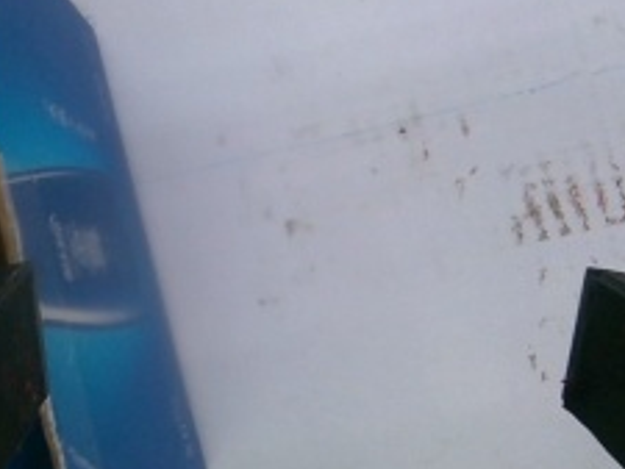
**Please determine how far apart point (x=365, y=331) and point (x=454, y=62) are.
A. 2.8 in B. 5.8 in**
B.

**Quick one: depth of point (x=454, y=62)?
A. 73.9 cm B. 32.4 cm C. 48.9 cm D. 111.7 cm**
B.

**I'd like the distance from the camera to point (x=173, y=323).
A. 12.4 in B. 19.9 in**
A.

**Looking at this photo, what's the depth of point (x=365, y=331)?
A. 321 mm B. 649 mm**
A.

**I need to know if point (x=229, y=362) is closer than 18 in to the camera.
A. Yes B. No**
A.

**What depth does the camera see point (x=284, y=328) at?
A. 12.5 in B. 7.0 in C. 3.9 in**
A.

